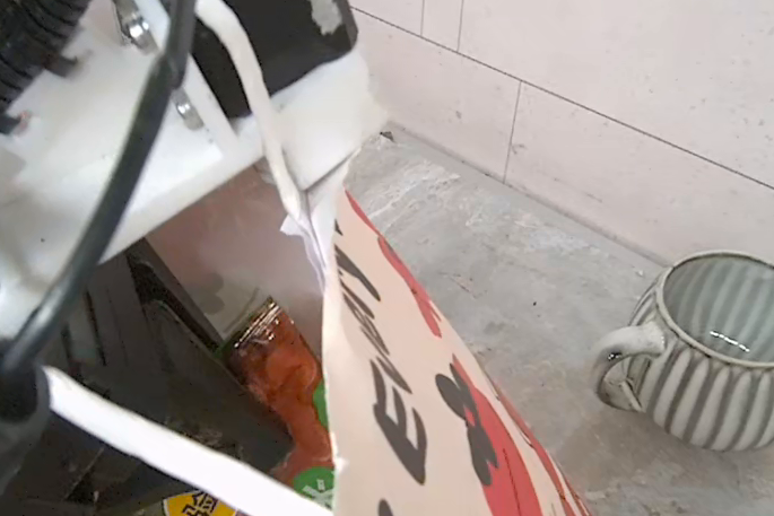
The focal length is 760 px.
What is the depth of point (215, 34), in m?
0.144
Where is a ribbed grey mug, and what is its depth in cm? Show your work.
Position in the image: (681, 350)
Edges: (675, 435), (760, 259)
Size in pixels = √((760 - 675)² + (435 - 259)²) = 195 px
Real size ≈ 11.0 cm
Depth = focal length × real size / size in pixels = 760 × 11.0 / 195 = 42.9 cm
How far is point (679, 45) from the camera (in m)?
0.482
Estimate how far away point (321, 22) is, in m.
0.145
